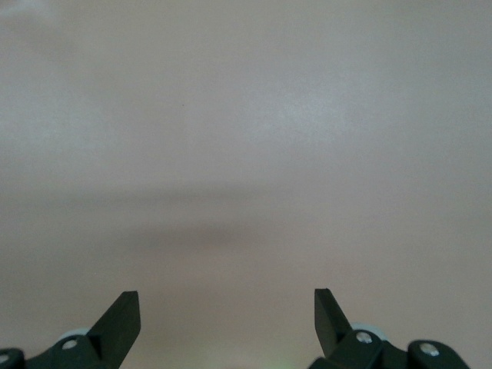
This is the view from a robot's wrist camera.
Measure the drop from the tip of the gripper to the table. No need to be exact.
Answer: About 0.48 m
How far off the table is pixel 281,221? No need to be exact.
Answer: About 0.00 m
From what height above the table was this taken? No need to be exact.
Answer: About 0.64 m
